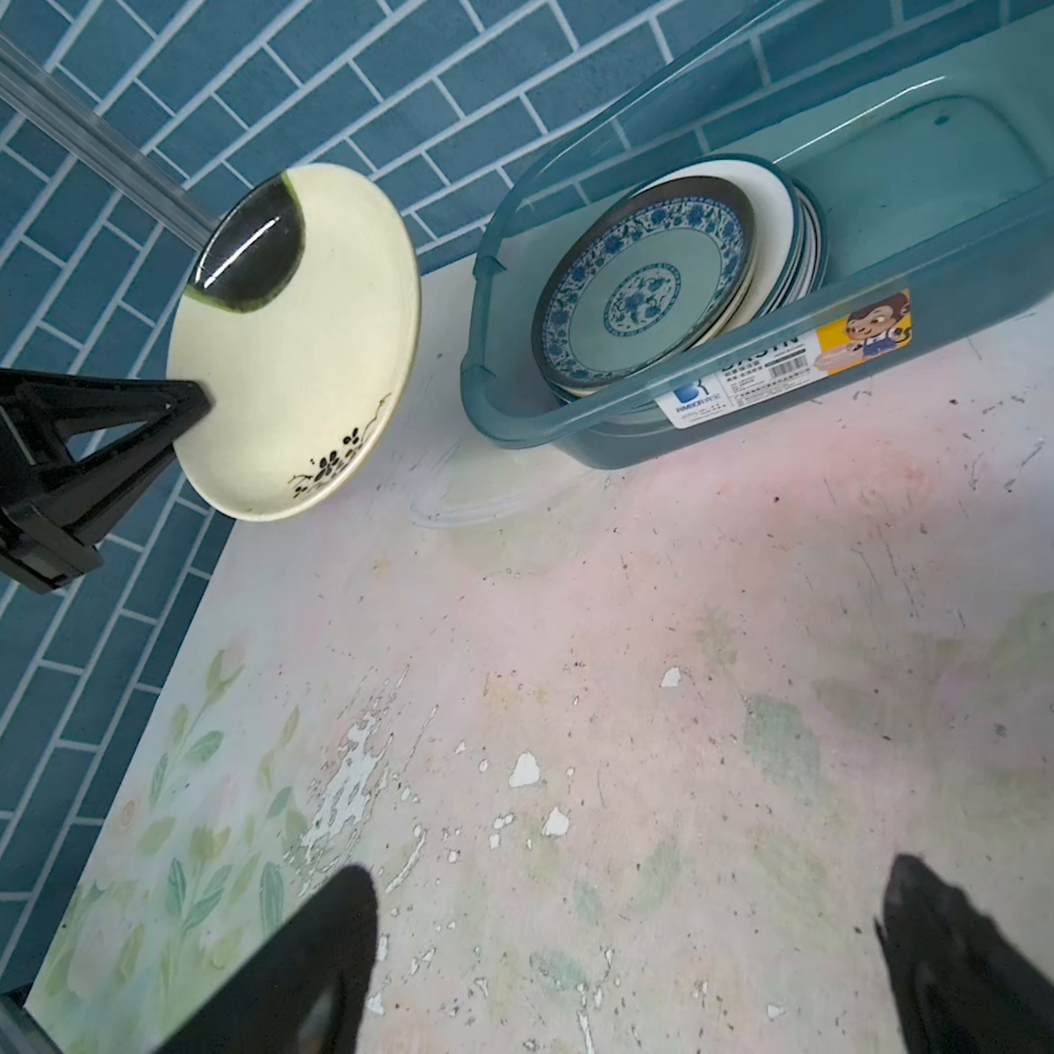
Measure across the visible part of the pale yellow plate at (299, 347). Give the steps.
Actual span ≈ 16.4 cm
Edge pixels: (238, 519), (347, 169)
Apparent span = sqrt((347 - 238)^2 + (519 - 169)^2) = 367 px
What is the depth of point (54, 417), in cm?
24.9
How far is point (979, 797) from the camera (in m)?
0.229
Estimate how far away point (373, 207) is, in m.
0.275
